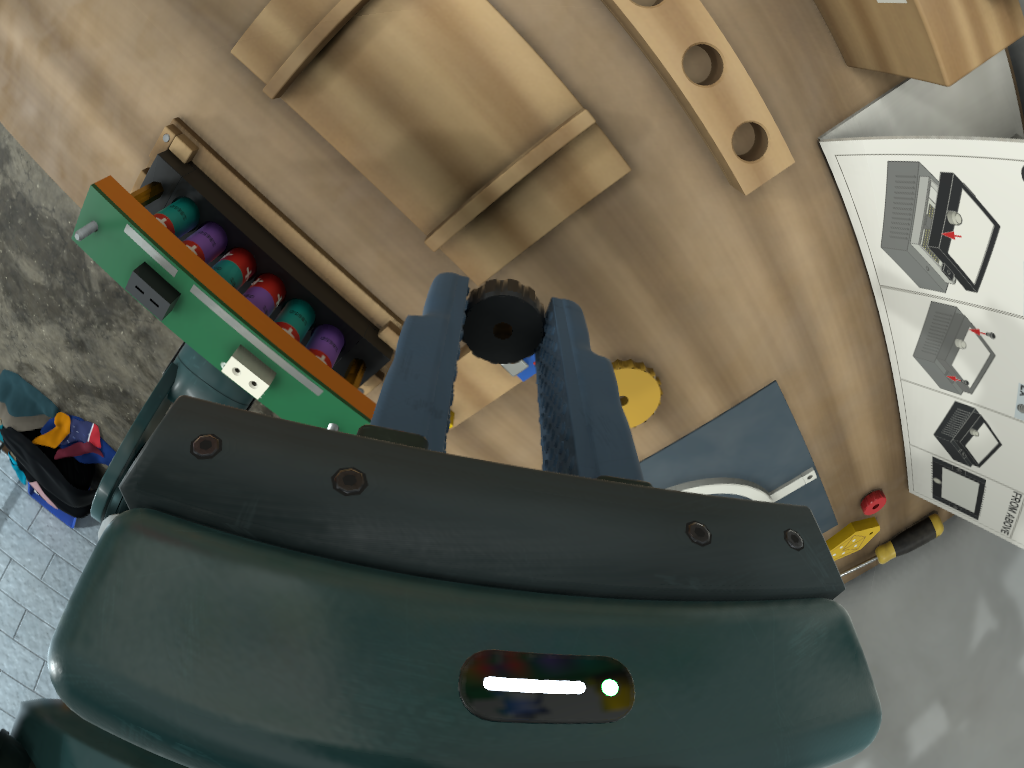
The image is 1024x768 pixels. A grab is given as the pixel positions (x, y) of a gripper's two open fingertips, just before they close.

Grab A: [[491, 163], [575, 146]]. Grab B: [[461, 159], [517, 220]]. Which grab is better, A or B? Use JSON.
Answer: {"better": "B", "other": "slips"}

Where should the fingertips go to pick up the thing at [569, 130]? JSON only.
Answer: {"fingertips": [[484, 155], [525, 200]]}

